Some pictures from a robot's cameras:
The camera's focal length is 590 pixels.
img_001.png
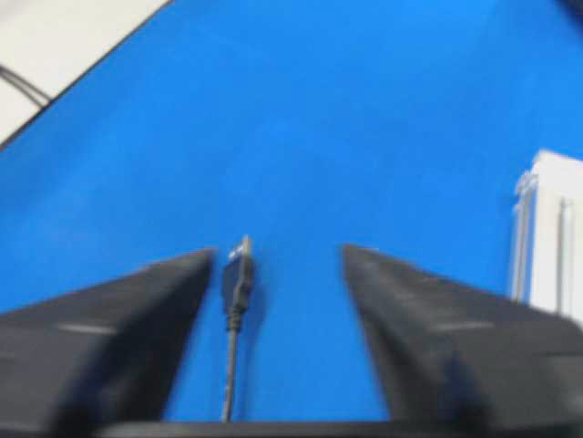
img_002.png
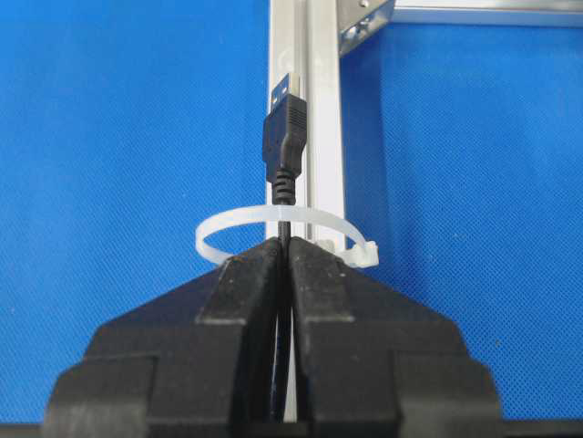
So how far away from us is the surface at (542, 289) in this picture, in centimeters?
about 23.3 centimeters
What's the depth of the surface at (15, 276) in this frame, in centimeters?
about 22.9 centimeters
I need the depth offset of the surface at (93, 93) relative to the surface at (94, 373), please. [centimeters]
about 18.7 centimeters
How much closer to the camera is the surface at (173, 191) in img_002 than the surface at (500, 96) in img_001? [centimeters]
14.4 centimeters
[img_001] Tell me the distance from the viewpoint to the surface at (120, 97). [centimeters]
about 34.3 centimeters
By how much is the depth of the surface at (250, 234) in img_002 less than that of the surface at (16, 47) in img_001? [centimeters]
12.4 centimeters
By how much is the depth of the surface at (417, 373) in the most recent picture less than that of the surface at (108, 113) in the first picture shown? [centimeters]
25.2 centimeters
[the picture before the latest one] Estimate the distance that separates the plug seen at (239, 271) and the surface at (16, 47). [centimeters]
about 22.5 centimeters
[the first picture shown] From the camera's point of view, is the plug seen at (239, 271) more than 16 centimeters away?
yes
